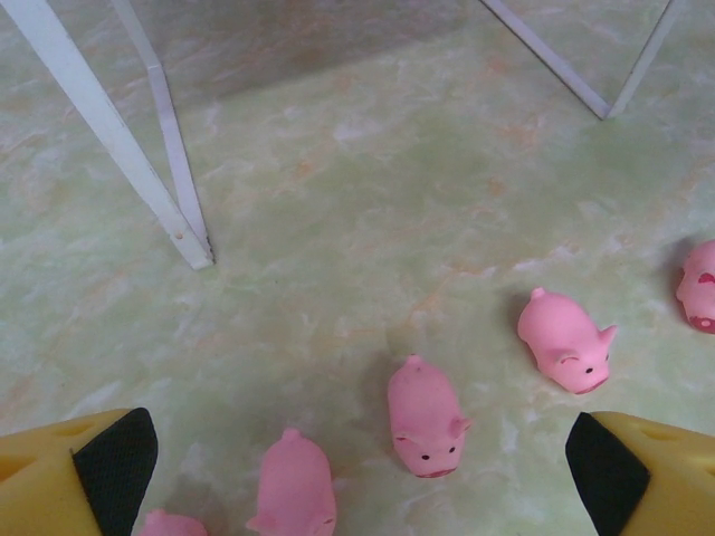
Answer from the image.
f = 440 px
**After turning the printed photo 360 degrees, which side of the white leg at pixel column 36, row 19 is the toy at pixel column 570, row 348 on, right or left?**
Right

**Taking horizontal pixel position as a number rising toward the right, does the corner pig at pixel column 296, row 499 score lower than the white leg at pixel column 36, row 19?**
No

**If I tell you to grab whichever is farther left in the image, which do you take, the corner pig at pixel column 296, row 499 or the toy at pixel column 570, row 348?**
The corner pig

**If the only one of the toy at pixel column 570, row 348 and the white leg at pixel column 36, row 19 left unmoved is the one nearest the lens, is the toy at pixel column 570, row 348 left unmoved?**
No

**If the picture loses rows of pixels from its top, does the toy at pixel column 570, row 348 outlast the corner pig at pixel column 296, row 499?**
No

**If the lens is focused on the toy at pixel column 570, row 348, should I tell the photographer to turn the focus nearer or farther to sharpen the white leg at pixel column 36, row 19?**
Nearer

